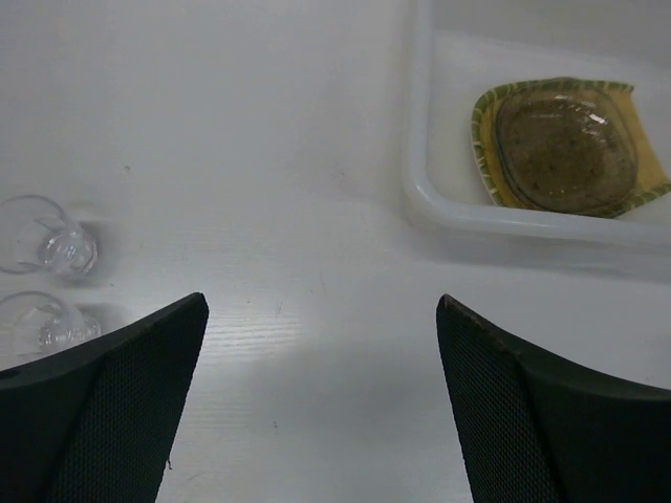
The estimated depth of the point at <355, 343> from the camera is 38.8 cm.
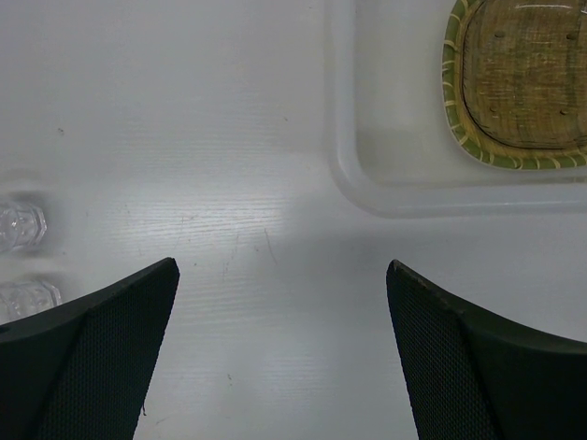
The estimated depth of the point at <492, 134> from the camera is 32.1 cm.
